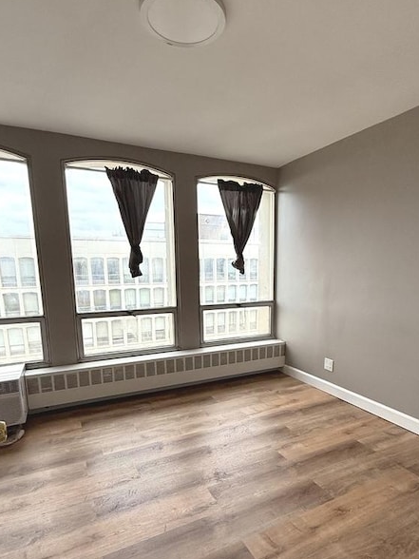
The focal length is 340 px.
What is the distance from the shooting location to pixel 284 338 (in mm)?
4133

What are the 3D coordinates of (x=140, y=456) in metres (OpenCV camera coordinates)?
(-0.50, 1.29, 2.34)

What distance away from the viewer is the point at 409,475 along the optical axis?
77.3 inches

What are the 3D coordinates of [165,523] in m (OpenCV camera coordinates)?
(-0.24, 1.31, 1.67)

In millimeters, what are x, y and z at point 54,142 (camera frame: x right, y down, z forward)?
(-1369, -1190, 3322)

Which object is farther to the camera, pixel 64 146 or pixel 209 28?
pixel 64 146

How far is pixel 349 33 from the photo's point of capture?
73.6 inches

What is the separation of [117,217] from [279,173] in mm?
1974

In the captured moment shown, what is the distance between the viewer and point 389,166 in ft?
9.23

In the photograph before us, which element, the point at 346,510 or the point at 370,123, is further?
the point at 370,123

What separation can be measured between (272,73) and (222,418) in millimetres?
2609

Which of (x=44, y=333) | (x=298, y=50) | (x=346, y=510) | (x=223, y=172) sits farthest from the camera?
(x=223, y=172)

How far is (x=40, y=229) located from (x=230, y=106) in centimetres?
197

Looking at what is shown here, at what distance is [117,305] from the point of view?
3603 mm

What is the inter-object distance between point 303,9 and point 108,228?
2.44 metres

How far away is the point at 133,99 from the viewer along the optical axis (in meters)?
2.64

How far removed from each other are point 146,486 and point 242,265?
2.64 meters

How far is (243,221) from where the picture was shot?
159 inches

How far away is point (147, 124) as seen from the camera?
3088 millimetres

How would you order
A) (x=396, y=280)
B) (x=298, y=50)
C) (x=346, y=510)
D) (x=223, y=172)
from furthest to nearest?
1. (x=223, y=172)
2. (x=396, y=280)
3. (x=298, y=50)
4. (x=346, y=510)

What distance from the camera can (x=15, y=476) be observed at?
2.17 meters

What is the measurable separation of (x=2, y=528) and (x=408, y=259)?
319cm

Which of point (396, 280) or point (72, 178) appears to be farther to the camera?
point (72, 178)
